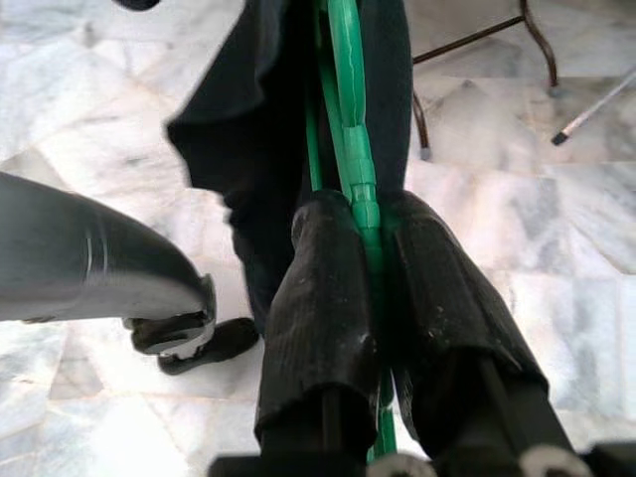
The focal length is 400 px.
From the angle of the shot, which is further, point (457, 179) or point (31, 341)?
point (457, 179)

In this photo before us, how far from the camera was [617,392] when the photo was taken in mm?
740

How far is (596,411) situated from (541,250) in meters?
0.322

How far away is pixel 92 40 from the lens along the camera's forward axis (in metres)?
1.116

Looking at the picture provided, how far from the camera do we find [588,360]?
767 millimetres

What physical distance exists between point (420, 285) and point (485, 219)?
0.918m

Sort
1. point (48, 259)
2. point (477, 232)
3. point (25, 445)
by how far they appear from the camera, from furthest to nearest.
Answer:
1. point (477, 232)
2. point (25, 445)
3. point (48, 259)

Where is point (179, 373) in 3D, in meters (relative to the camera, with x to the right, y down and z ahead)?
(-0.256, 0.252, 0.732)

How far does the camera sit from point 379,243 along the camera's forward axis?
78 mm

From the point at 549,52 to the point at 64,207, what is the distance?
45.43 inches

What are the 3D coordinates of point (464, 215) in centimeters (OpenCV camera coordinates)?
(32.9, -4.5, 90.8)

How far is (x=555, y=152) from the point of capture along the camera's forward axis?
988mm

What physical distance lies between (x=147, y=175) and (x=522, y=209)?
0.870 metres

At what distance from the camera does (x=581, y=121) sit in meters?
0.953

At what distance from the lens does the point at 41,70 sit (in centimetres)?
105.9

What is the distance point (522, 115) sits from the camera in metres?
1.036

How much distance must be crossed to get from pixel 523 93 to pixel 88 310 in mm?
1137

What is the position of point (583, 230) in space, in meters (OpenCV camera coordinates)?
(0.593, -0.012, 0.894)

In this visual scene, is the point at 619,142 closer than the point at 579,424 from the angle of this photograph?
No

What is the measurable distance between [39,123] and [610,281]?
136.8 centimetres

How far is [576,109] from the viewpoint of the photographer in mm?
1049

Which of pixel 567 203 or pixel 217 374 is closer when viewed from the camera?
pixel 217 374

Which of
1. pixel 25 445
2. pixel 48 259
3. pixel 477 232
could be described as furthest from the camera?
pixel 477 232
